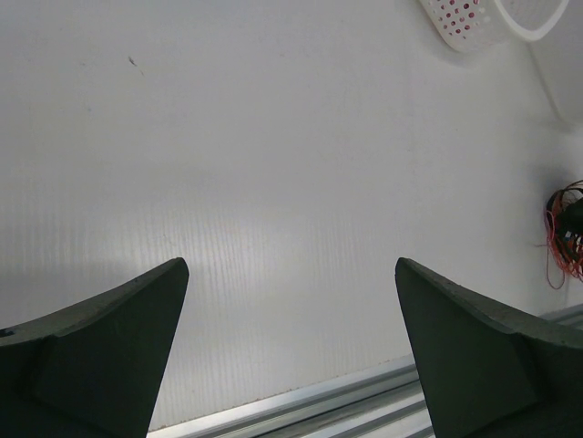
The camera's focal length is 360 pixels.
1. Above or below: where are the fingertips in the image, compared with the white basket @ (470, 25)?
Below.
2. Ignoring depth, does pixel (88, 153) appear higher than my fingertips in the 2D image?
Yes.
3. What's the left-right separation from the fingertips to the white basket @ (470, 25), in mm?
222 millimeters right.
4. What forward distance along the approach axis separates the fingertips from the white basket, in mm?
353 millimeters.
